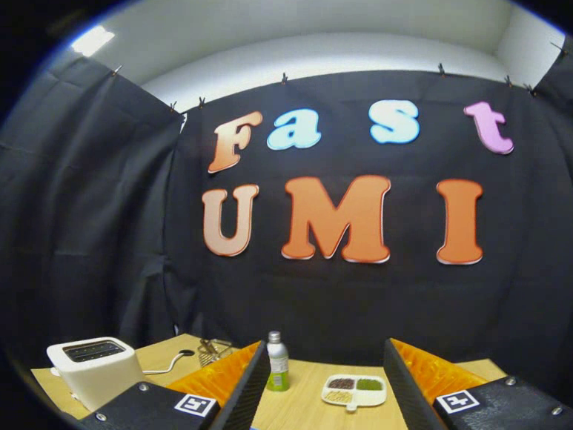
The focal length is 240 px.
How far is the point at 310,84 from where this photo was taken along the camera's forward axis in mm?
956

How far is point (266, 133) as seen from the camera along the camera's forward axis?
3.224ft

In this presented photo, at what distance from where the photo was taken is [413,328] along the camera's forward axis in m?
0.605

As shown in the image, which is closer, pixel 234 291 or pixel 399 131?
pixel 399 131

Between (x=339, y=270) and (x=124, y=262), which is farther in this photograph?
(x=124, y=262)

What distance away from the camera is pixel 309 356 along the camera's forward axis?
28.78 inches

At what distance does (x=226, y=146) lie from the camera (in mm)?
1075

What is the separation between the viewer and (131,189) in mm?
1029

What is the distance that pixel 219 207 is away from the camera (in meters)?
1.026

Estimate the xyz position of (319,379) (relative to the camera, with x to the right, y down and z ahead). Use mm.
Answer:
(71, 506, 507)

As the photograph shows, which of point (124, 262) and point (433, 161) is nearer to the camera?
point (433, 161)

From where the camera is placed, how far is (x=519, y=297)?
0.464 metres

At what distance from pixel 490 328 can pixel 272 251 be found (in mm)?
835

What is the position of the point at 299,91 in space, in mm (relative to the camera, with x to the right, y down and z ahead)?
(33, -644, 970)

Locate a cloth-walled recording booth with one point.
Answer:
[68,213]

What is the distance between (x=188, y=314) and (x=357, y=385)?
0.919 meters

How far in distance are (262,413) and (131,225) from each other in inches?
41.95

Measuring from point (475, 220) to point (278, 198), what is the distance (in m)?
0.685

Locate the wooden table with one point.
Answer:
(320, 428)
